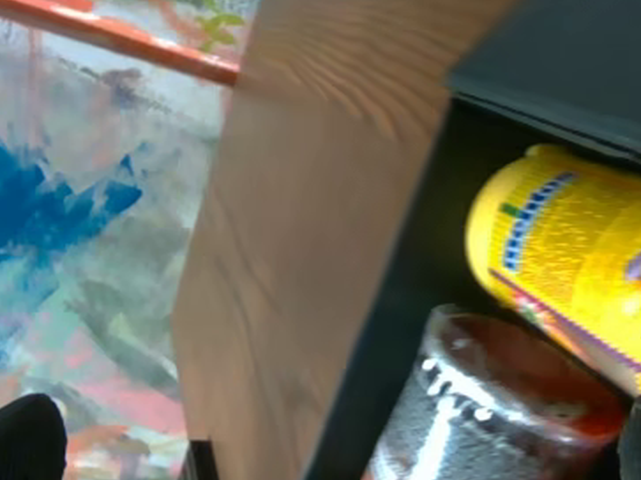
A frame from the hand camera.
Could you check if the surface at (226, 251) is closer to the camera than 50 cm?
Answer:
nope
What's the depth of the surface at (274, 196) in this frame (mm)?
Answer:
577 mm from the camera.
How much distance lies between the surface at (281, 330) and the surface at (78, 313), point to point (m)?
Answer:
Around 0.58 m, point to point.
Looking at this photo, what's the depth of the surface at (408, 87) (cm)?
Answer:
The surface at (408, 87) sits about 37 cm away.
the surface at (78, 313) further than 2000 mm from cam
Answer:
nope
